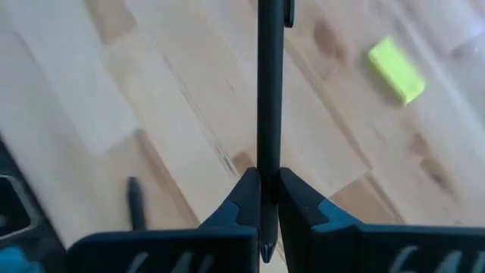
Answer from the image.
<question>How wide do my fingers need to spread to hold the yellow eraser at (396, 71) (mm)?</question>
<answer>21</answer>
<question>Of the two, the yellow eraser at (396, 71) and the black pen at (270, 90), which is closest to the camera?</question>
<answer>black pen</answer>
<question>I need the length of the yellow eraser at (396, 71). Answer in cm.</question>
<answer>4.7</answer>
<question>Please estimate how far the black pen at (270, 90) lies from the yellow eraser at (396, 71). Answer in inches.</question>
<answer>5.3</answer>
